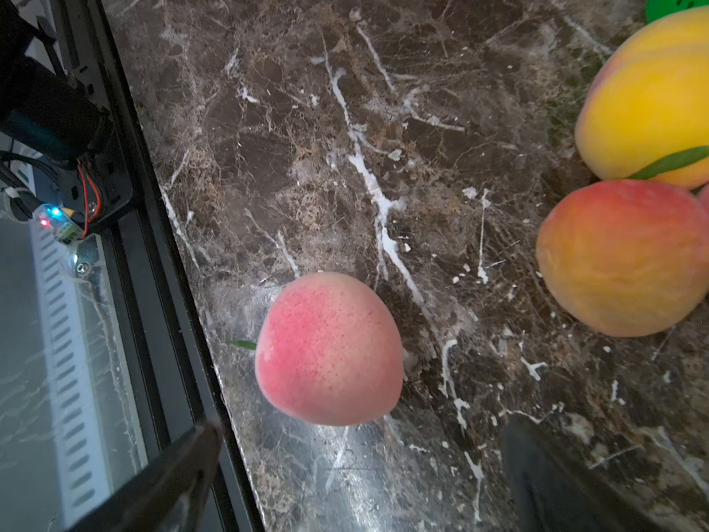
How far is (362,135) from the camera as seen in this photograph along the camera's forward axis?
24.2 centimetres

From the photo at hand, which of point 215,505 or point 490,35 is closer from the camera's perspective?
point 215,505

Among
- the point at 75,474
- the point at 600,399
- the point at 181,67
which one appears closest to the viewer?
the point at 600,399

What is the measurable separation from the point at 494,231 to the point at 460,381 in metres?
0.094

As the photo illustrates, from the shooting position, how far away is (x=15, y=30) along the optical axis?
23.9cm

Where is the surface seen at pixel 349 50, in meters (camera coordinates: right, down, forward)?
(-0.004, -0.182, 0.269)

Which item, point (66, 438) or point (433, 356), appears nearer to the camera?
point (433, 356)

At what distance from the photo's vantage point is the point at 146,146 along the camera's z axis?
30.3cm

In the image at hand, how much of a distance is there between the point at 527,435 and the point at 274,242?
199 millimetres

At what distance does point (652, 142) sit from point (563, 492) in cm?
15.7

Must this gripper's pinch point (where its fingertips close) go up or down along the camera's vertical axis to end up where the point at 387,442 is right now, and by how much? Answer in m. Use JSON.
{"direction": "down", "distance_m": 0.050}

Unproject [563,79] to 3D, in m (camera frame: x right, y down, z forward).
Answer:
(0.155, -0.129, 0.214)

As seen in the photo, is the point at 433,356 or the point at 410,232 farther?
the point at 410,232

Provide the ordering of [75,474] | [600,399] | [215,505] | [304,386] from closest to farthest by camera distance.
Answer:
[304,386], [600,399], [215,505], [75,474]

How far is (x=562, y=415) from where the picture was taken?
0.538ft

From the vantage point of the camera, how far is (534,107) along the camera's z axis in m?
0.214

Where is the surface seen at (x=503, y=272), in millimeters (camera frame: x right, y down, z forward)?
(97, 4, 190)

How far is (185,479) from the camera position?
0.080 meters

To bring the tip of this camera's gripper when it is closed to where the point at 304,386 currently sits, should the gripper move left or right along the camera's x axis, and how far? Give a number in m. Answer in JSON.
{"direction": "left", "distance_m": 0.025}

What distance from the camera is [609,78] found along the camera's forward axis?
0.151 metres

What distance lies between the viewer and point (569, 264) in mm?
138

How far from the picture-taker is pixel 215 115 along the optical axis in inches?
11.28

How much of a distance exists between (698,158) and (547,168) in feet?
0.254

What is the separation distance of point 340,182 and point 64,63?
37.9 centimetres

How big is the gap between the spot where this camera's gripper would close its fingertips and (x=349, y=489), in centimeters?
11.4

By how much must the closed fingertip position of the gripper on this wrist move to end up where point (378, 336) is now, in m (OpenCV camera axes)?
(0.008, -0.019, 0.046)

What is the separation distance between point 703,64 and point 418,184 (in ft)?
0.474
